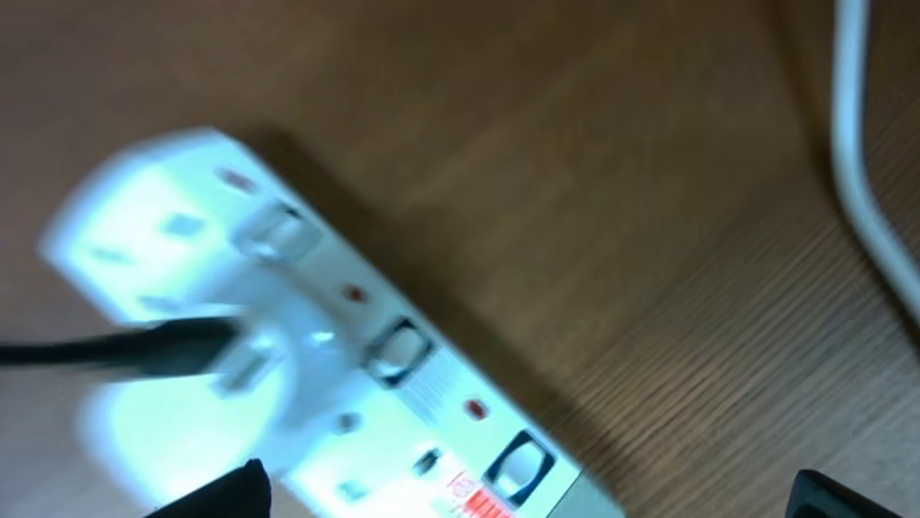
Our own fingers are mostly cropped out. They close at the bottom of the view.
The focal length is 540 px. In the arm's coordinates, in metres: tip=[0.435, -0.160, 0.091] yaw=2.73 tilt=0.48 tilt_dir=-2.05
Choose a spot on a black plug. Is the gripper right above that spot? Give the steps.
Black plug: at (142, 348)
Going straight down, the gripper lands at: (518, 417)
Error right in the picture ≈ -0.084 m
Error up in the picture ≈ 0.025 m
Picture right, in the arm's axes = (cos(yaw), sin(yaw)) = (cos(2.73), sin(2.73)) = (-0.916, 0.400)
Picture up, in the arm's axes = (-sin(yaw), cos(yaw)) = (-0.400, -0.916)
Move = error right · picture right + error up · picture up = -0.084 · (-0.916, 0.400) + 0.025 · (-0.400, -0.916) = (0.067, -0.057) m
Goal = tip + move = (0.435, -0.160) + (0.067, -0.057) = (0.502, -0.217) m
Length of the move = √(0.067² + (-0.057)²) = 0.088 m
Lined up (within 0.02 m)? 0.088 ≥ 0.02, so no
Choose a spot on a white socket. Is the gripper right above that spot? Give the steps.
White socket: at (333, 415)
Going straight down, the gripper lands at: (518, 417)
Error right in the picture ≈ -0.058 m
Error up in the picture ≈ 0.002 m
Picture right, in the arm's axes = (cos(yaw), sin(yaw)) = (cos(2.73), sin(2.73)) = (-0.916, 0.400)
Picture up, in the arm's axes = (-sin(yaw), cos(yaw)) = (-0.400, -0.916)
Move = error right · picture right + error up · picture up = -0.058 · (-0.916, 0.400) + 0.002 · (-0.400, -0.916) = (0.052, -0.025) m
Goal = tip + move = (0.435, -0.160) + (0.052, -0.025) = (0.487, -0.185) m
Length of the move = √(0.052² + (-0.025)²) = 0.058 m
Lined up (within 0.02 m)? 0.058 ≥ 0.02, so no
